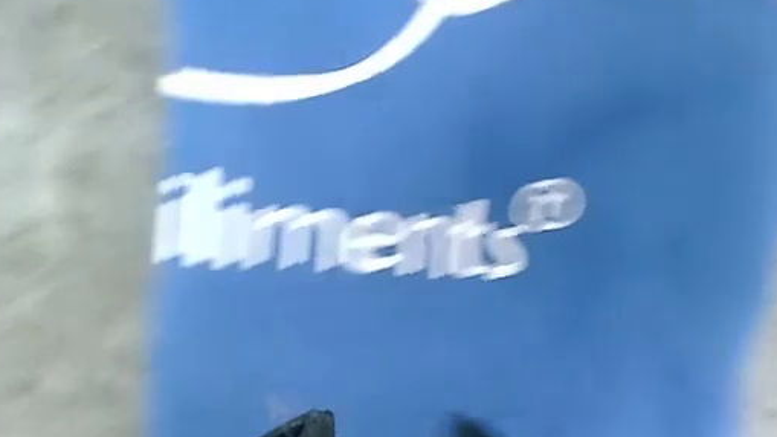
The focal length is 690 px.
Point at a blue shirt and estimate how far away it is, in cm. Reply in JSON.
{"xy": [493, 336], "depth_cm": 18.7}
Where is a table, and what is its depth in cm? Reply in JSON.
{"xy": [6, 258], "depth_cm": 17.2}
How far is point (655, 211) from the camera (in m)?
0.180
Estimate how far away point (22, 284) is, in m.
0.174
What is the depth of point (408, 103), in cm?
17.4
